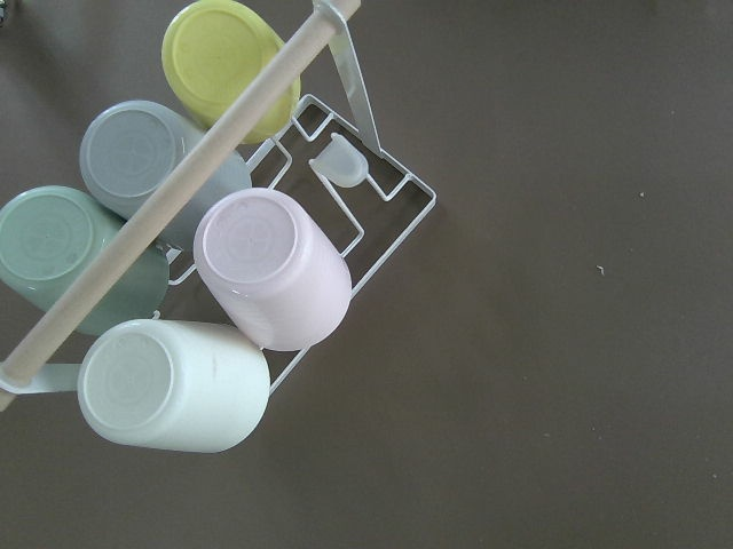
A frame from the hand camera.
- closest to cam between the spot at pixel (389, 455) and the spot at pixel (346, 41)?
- the spot at pixel (346, 41)
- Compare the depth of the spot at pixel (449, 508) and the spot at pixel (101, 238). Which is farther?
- the spot at pixel (449, 508)
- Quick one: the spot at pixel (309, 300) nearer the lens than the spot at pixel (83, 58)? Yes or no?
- yes
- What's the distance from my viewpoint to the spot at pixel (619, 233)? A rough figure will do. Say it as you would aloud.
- thirty-nine centimetres
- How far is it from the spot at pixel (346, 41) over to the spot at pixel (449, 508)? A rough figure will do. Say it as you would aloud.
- thirty-one centimetres
